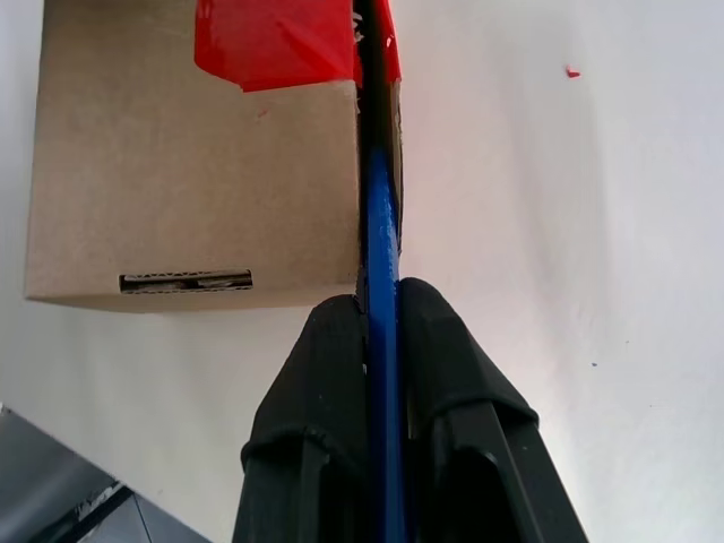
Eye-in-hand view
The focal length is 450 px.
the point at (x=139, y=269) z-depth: 10.3 cm
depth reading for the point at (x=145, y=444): 16.3 cm
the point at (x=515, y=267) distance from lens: 15.4 cm
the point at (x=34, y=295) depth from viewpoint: 10.5 cm
